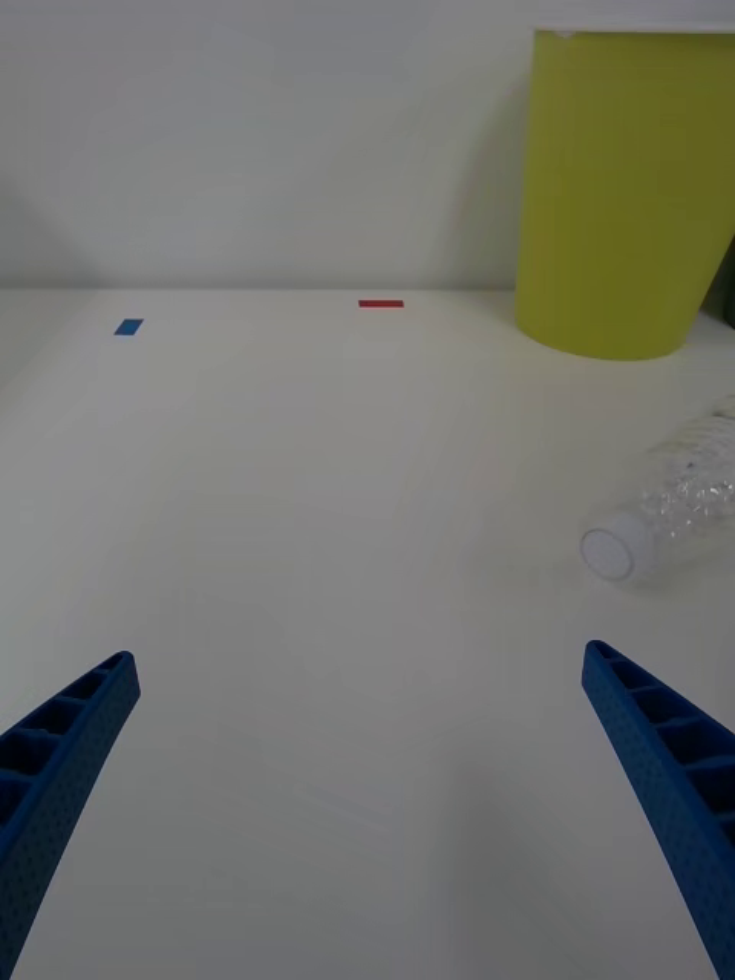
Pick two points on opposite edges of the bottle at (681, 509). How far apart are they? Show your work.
True size ≈ 5.8 cm
Opposite edges: (643, 456), (709, 547)
Size in pixels = √((709 − 643)² + (547 − 456)²) = 112 px
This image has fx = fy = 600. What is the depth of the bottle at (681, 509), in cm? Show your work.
Distance from the camera = focal length × true size / size in pixels = 600 × 5.8 / 112 = 31.1 cm
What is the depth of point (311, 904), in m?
0.204
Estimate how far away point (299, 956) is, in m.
0.193
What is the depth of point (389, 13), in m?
0.504
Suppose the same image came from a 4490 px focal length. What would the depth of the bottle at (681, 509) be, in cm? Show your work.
Distance from the camera = focal length × true size / size in pixels = 4490 × 5.8 / 112 = 232.5 cm
